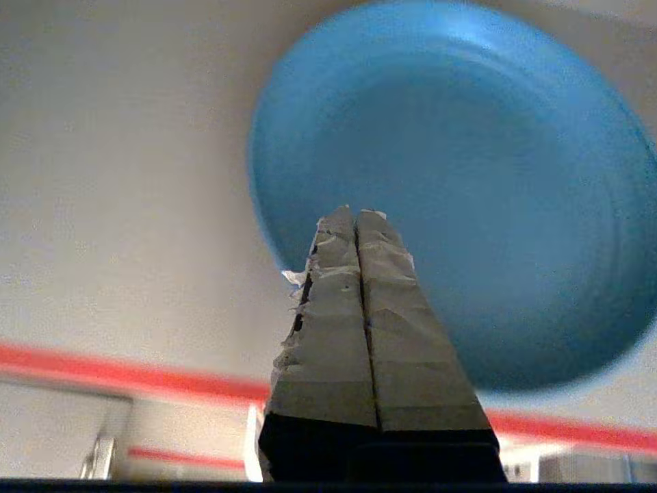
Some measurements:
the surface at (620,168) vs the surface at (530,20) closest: The surface at (620,168).
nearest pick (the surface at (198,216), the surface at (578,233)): The surface at (198,216).
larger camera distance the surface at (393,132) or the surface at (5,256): The surface at (393,132).
